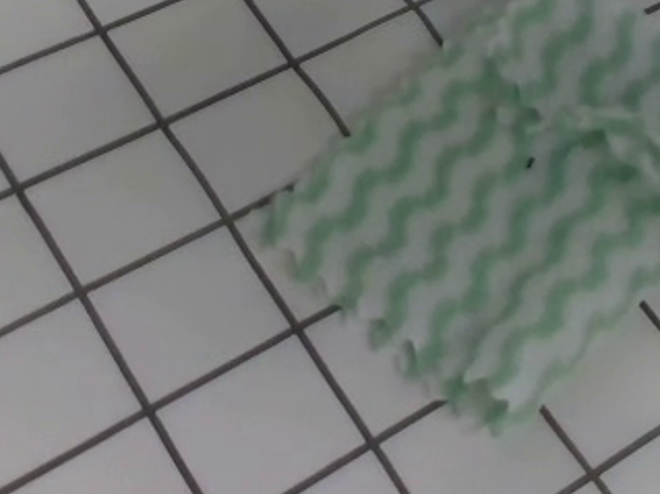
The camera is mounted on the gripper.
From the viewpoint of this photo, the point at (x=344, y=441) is 34.9 centimetres away.
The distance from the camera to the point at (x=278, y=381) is 35.5 centimetres.
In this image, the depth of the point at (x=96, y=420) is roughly 34.4 centimetres.
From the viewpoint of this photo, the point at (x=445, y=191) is 38.4 centimetres away.
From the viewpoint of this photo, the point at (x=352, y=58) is 40.7 centimetres away.
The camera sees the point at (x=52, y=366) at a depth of 34.9 centimetres.
